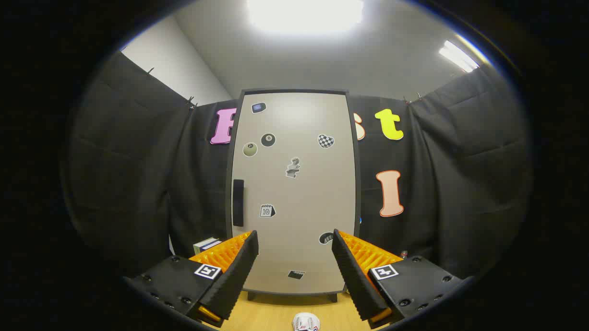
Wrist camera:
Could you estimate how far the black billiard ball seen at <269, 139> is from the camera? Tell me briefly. Around 44.9 centimetres.
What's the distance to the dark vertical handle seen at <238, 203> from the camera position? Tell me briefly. Somewhere near 38.2 centimetres.
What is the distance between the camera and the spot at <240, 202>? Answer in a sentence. I'd say 38.2 centimetres.
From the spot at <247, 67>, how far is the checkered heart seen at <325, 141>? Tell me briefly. Close to 320.0 centimetres.
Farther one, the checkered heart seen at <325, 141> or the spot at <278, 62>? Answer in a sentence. That's the spot at <278, 62>.
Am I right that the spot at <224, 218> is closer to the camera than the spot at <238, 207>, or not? no
